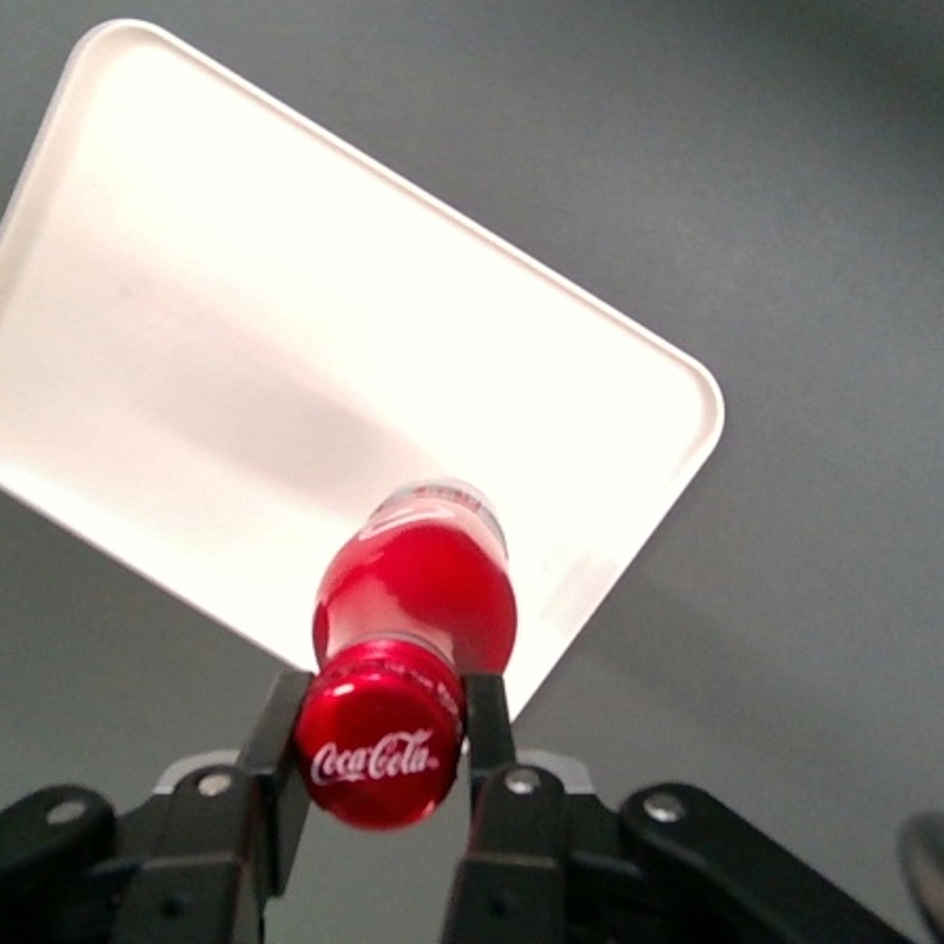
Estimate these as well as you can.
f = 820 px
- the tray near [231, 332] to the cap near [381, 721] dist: 321 mm
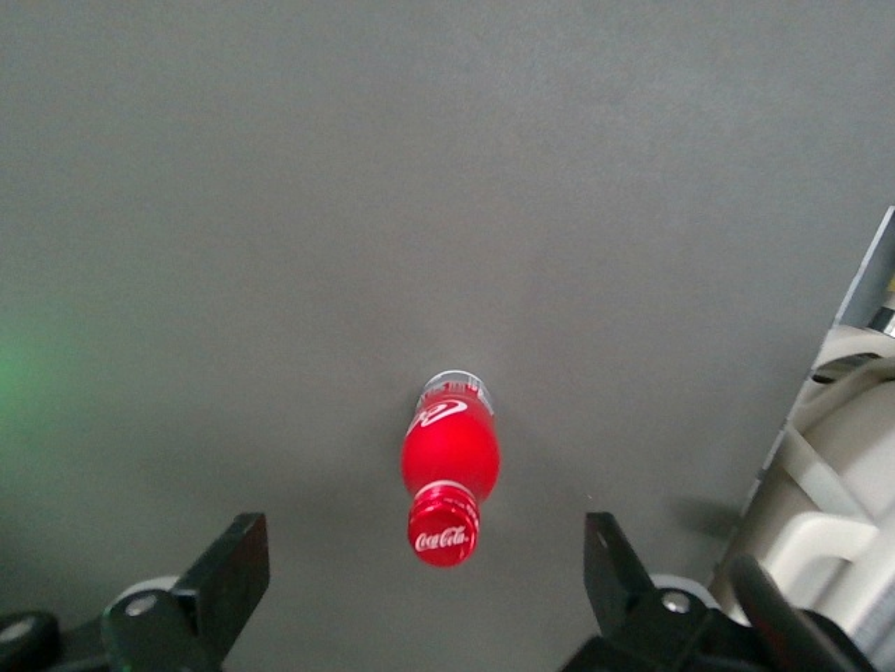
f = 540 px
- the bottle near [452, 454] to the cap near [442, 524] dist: 48 mm
